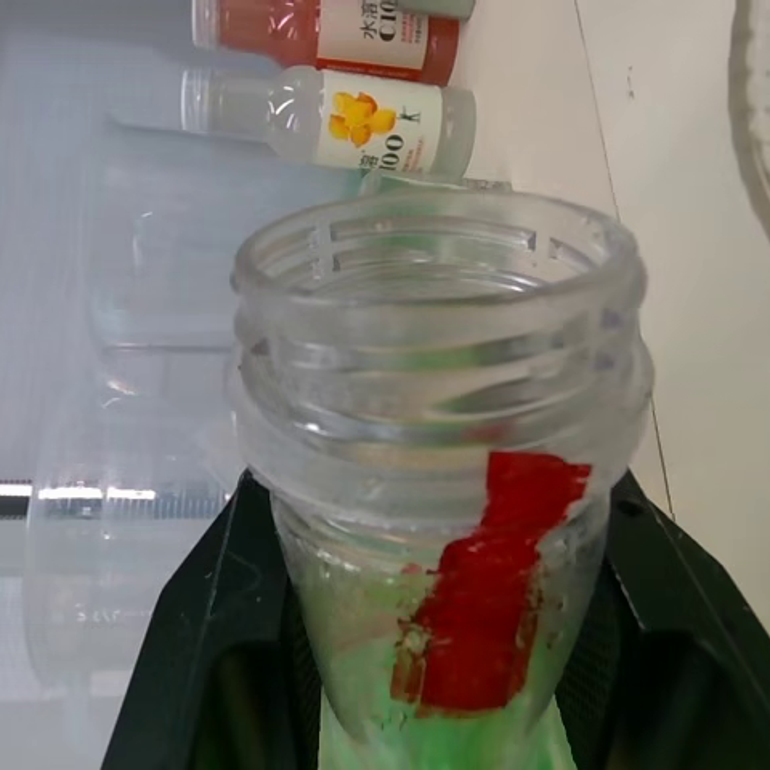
Check which of the white cap at (209, 40) and the juice bottle at (316, 116) is farther from the camera. white cap
Width across the juice bottle at (316, 116), please. Answer in inches. Number only. 2.3
Longest side of the juice bottle at (316, 116) — how long, in inches? Number only. 7.5
